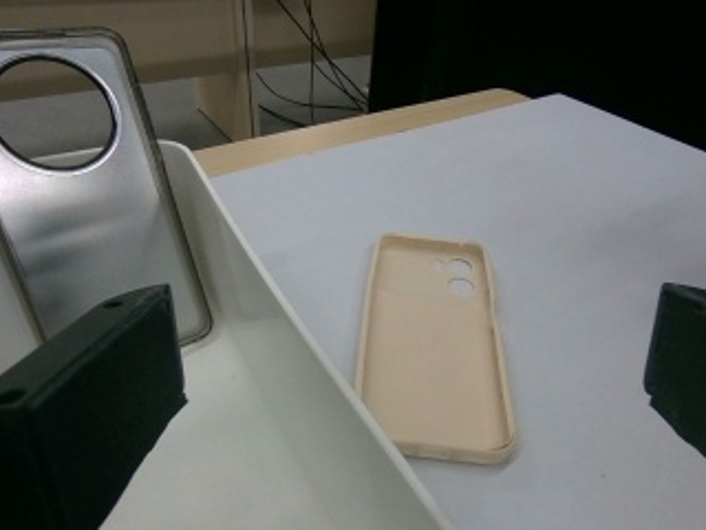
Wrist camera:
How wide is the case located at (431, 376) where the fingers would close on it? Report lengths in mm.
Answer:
83 mm
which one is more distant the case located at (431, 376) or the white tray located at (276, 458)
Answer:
The case
